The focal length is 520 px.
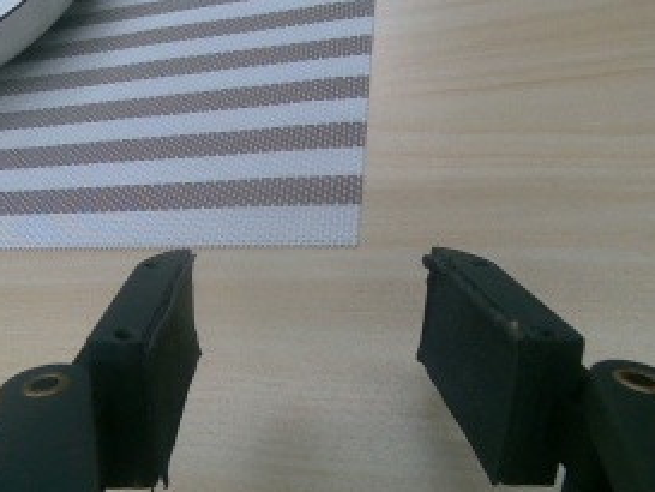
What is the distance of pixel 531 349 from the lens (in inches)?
2.83

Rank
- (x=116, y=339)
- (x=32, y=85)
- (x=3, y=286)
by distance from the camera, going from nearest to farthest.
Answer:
(x=116, y=339)
(x=3, y=286)
(x=32, y=85)

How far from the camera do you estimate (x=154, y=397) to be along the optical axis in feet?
0.230

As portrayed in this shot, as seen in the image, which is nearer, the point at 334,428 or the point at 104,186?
the point at 334,428

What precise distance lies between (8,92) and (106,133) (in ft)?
0.235

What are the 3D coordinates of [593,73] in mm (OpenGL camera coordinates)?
(82, 54, -174)

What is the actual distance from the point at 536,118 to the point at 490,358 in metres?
0.111

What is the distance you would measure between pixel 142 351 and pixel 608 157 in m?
0.141

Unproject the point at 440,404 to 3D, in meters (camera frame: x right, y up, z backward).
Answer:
(0.026, -0.037, -0.126)

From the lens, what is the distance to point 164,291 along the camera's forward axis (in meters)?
0.082

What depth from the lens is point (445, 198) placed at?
0.157 m

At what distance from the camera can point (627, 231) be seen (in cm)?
14.3

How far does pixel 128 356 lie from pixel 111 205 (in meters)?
0.122

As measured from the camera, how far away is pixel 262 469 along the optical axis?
123 millimetres

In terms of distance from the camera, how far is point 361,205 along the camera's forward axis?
0.159 meters

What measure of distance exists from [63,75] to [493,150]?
0.185 m

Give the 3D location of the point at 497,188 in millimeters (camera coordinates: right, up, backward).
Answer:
(48, 16, -156)

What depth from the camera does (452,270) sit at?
0.093m

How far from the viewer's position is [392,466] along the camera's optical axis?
0.394 feet

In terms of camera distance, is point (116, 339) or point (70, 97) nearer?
point (116, 339)

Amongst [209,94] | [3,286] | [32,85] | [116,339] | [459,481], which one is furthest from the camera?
[32,85]

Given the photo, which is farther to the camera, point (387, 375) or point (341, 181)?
point (341, 181)

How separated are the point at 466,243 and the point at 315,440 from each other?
0.066 metres
